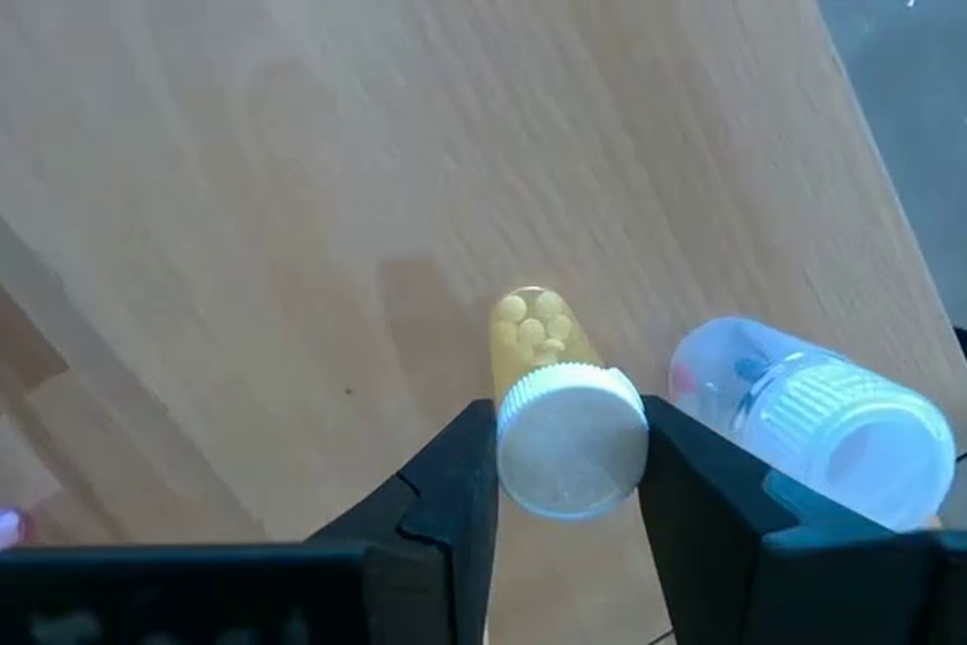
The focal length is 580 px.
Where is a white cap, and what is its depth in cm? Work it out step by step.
Pixel: (572, 436)
Endpoints: (573, 364), (573, 518)
Span in the image = 518 − 364 = 154 px
True span ≈ 2.6 cm
Depth = focal length × true span / span in the image = 580 × 2.6 / 154 = 9.8 cm
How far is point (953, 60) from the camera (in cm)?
113.5
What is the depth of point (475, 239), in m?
0.15
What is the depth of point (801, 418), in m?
0.11
